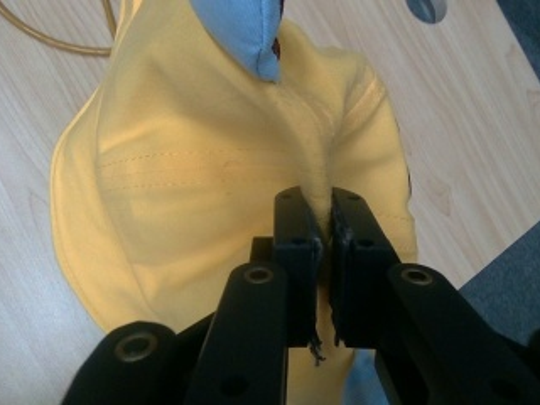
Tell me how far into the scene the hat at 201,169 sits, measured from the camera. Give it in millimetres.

Approximately 145 millimetres.

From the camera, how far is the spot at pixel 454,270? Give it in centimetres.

Around 33.8 centimetres.

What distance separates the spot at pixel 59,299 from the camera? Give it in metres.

Approximately 0.250 metres.

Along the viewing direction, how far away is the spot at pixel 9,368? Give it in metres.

I'd say 0.239 metres.

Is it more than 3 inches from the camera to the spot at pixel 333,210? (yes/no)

Yes.

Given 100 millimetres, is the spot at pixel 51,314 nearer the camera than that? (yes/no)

No.

